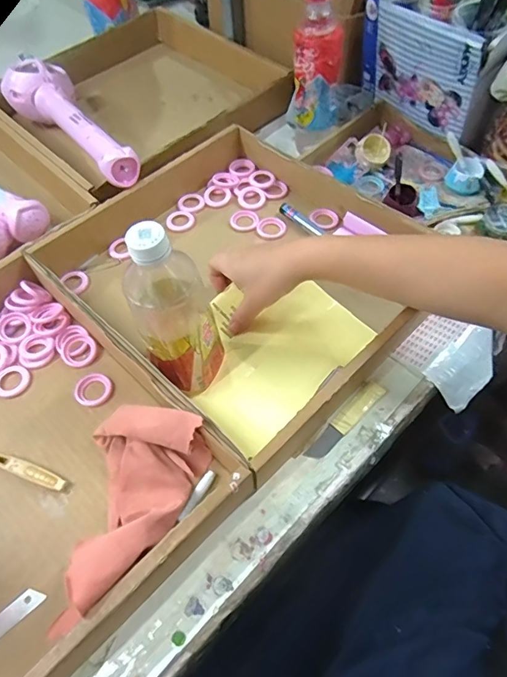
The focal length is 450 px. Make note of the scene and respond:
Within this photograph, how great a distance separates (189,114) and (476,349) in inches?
22.56

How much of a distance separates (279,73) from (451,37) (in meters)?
0.274

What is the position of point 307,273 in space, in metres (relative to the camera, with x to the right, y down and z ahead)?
(0.051, -0.061, 0.432)

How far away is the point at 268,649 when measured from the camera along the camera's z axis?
17.48 inches

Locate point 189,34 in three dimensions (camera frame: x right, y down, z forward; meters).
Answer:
(-0.113, -0.531, 0.822)

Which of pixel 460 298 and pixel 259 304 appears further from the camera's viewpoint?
pixel 259 304

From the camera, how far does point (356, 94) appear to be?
0.692 meters

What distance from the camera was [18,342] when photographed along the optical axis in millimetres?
502

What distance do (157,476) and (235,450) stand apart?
0.083 m

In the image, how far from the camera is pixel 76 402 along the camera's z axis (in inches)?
18.35

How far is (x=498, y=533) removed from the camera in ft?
1.488

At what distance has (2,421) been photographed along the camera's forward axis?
1.494 ft

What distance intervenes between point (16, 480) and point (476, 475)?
3.521ft

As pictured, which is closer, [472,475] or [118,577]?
[118,577]

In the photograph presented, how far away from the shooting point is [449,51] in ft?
1.817

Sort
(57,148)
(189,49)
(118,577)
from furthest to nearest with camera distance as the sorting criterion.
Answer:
(189,49) → (57,148) → (118,577)

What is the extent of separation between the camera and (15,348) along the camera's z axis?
1.639 ft

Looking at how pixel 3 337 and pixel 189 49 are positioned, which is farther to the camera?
pixel 189 49

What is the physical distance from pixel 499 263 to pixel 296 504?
264 mm

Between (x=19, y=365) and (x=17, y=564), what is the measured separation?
0.203m

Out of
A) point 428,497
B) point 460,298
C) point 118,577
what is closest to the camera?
point 118,577

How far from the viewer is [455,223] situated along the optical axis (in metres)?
0.588

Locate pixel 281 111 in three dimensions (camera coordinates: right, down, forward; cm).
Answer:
(4.3, -34.9, 71.9)
